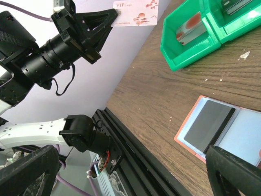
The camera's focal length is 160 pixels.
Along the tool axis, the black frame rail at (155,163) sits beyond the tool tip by 6.8 inches.
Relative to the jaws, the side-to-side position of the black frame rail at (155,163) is 2.0 inches right.
